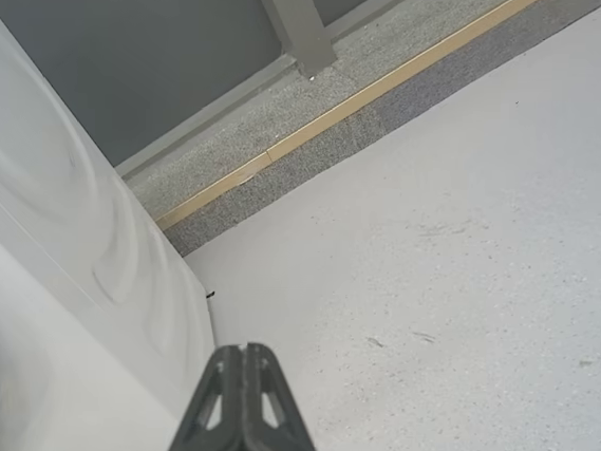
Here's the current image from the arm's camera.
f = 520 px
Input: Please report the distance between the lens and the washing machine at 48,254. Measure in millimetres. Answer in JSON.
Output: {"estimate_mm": 489}
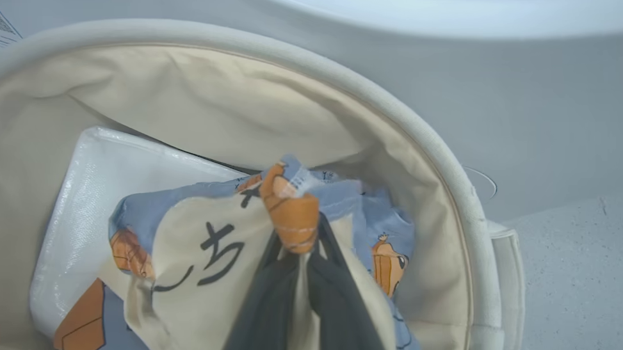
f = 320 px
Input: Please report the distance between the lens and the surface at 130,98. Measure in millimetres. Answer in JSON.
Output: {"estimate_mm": 220}
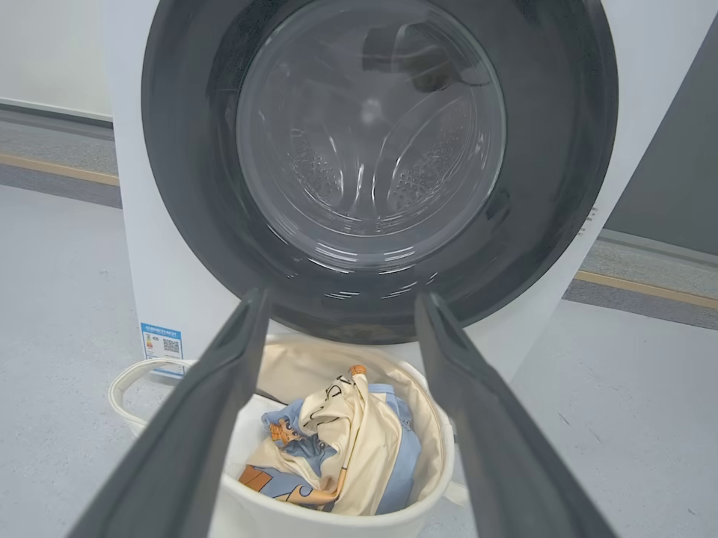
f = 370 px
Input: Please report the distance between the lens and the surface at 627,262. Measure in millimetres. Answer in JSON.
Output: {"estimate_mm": 1311}
